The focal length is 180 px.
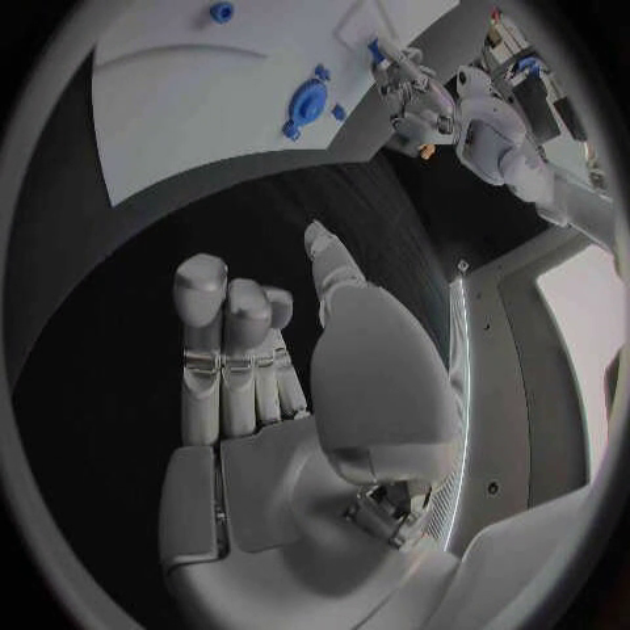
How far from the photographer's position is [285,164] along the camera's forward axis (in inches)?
11.49

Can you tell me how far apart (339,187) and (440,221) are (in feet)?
7.111

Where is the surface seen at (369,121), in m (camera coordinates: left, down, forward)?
(-0.154, -0.397, 0.335)

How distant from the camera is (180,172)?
139 millimetres

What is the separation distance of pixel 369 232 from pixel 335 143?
976 mm

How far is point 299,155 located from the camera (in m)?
0.297

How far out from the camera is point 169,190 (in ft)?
0.480

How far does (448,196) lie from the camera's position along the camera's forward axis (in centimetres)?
194.1

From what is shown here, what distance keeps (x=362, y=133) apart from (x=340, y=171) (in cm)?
95.8

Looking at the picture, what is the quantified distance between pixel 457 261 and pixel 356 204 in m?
2.394

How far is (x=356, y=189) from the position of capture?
1261mm

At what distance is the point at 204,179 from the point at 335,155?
36.4 cm

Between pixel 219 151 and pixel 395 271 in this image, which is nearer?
pixel 219 151

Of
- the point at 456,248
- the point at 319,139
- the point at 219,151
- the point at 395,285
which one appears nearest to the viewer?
the point at 219,151

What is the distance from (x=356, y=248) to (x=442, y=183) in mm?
2211

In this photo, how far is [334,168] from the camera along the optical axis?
1.143 metres

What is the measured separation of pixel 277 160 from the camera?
0.872ft

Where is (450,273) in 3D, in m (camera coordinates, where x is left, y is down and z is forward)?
(-2.435, -0.562, 2.448)

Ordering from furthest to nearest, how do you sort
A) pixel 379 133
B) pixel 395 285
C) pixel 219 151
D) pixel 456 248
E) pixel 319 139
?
pixel 456 248 → pixel 395 285 → pixel 379 133 → pixel 319 139 → pixel 219 151

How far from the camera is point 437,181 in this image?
75.75 inches

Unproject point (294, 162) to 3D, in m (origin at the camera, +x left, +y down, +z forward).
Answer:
(0.030, -0.247, 0.307)

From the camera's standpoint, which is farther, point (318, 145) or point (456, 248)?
point (456, 248)

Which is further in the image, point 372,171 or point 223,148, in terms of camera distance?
point 372,171
